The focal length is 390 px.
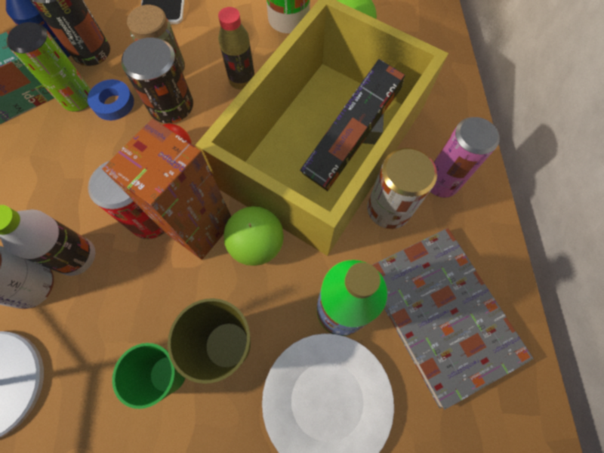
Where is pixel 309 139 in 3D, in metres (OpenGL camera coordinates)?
(0.011, 0.138, -0.619)

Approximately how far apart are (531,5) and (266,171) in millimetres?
469

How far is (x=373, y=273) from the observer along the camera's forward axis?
1.129ft

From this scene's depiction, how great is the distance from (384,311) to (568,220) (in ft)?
0.923

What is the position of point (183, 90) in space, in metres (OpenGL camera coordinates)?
(-0.180, 0.206, -0.590)

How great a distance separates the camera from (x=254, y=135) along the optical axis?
581 millimetres

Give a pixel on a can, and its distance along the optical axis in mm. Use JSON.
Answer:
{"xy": [463, 155], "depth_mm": 477}

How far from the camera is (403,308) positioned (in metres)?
0.513

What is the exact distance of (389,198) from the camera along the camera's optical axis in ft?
1.585

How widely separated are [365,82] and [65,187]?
472 mm

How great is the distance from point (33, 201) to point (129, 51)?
0.265m

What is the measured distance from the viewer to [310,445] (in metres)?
0.468

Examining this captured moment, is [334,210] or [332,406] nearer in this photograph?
[334,210]

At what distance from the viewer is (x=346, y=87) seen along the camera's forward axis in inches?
25.73

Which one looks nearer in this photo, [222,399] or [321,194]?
[222,399]

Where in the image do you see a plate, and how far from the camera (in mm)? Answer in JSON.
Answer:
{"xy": [328, 398], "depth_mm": 489}

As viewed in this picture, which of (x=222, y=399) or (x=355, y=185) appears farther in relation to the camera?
(x=222, y=399)

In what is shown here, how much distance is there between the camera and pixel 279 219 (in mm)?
539

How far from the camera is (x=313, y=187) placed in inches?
23.23

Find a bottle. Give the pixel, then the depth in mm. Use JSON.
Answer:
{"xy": [44, 241], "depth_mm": 452}
